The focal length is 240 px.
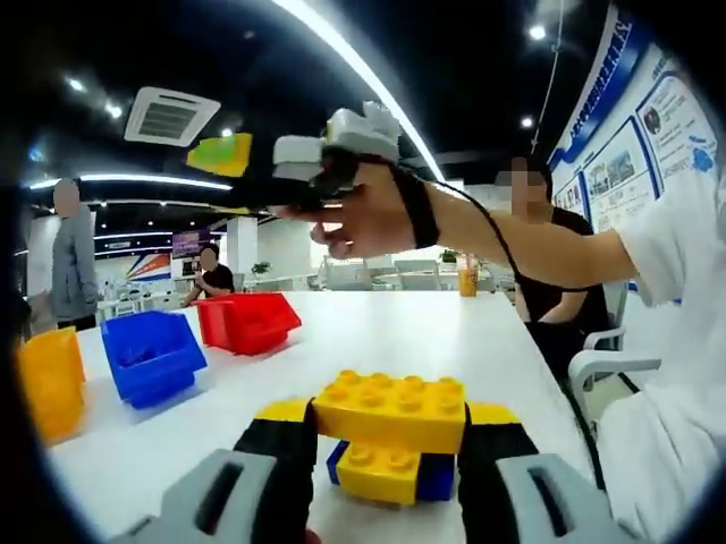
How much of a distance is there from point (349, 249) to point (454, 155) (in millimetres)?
3889

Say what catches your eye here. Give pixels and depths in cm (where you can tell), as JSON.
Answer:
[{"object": "white table", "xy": [374, 329], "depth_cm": 43.2}, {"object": "wide yellow brick", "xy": [393, 408], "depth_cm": 8.7}, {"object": "yellow bin", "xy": [51, 384]}, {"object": "cable", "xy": [496, 230]}, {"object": "red bin", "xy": [250, 320], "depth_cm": 30.3}, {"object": "smaller yellow block", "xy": [374, 475], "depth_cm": 6.9}]

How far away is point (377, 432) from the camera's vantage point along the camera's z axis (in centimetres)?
8.4

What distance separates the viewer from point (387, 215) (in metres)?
0.223

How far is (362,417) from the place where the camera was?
85 mm

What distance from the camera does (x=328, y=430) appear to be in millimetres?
91

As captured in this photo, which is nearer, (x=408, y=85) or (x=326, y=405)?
(x=326, y=405)

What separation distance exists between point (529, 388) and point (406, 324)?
292 millimetres

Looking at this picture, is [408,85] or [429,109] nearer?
[408,85]

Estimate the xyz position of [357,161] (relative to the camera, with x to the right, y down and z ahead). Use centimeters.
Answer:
(-1.7, -10.1, 16.8)

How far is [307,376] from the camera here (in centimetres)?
24.2

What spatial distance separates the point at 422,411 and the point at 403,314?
470mm

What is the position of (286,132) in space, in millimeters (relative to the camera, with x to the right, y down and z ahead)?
(-1230, -2088, 2484)

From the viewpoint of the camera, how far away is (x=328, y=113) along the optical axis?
2.263 metres

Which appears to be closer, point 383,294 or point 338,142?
point 338,142

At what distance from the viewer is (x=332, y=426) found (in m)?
0.090

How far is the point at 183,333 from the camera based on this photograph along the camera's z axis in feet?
0.719

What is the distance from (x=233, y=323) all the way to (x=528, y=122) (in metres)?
3.657
